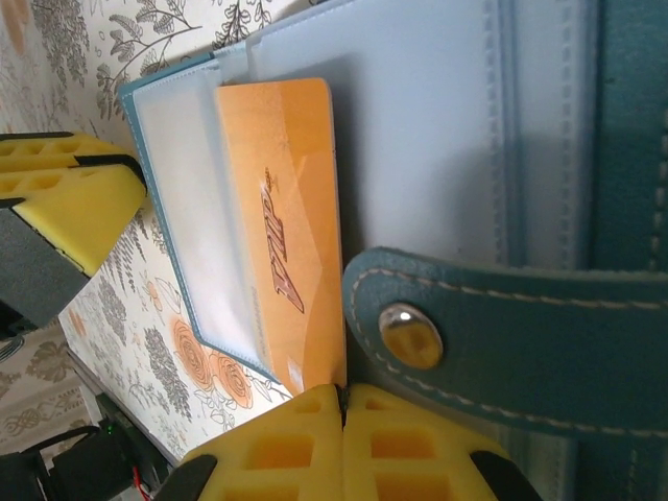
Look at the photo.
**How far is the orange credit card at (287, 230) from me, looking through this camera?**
approximately 9.1 centimetres

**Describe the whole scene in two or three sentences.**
An open teal wallet or card holder with translucent sleeves lies on a surface with a floral and leaf pattern, and an orange card is partly tucked into one sleeve. A strap with a metal snap extends in from the right. Yellow and black gripper fingers are at the bottom, and another yellow and grey gripper-like part is on the left.

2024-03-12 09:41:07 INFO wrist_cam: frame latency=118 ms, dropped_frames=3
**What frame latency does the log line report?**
The log line reports a frame latency of 118 ms.

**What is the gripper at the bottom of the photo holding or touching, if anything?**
Its yellow fingertips are at the lower end of the orange card and seem to be gripping or touching it.

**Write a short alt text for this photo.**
Yellow gripper fingers at the edge of an orange card in an open teal card holder on a floral surface.

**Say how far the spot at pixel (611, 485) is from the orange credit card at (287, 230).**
approximately 7.6 centimetres

